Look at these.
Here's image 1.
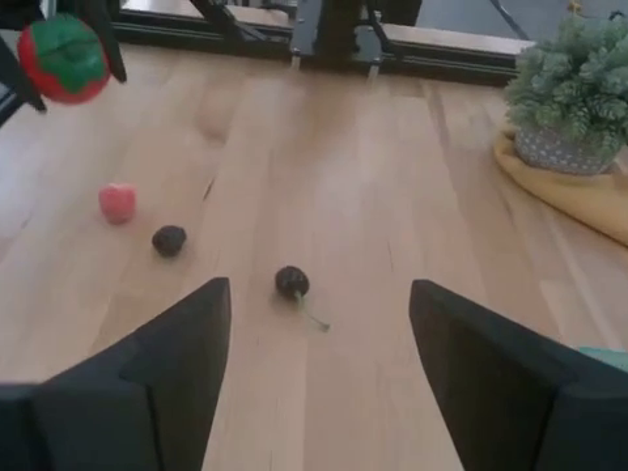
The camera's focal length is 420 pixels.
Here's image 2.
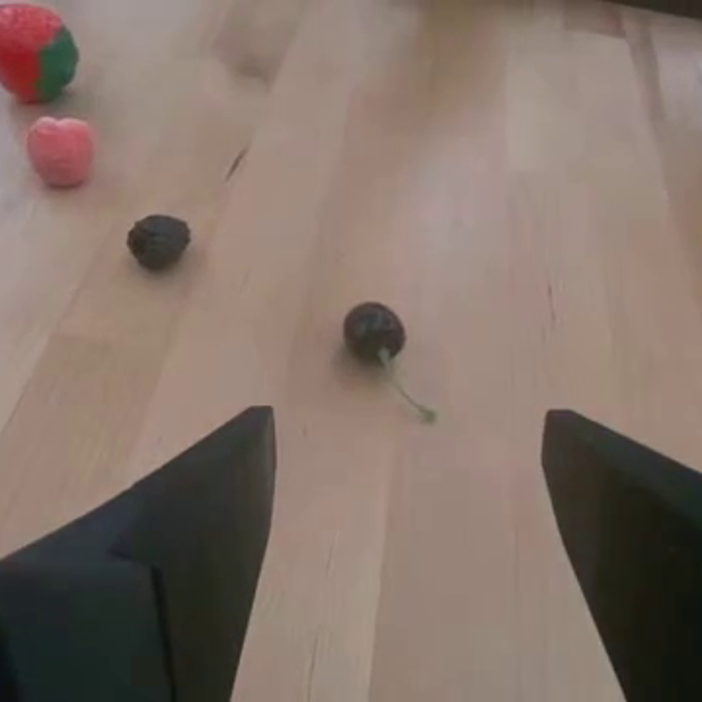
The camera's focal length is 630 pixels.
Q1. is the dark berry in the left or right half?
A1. Left

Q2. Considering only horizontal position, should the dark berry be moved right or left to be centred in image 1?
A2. Right

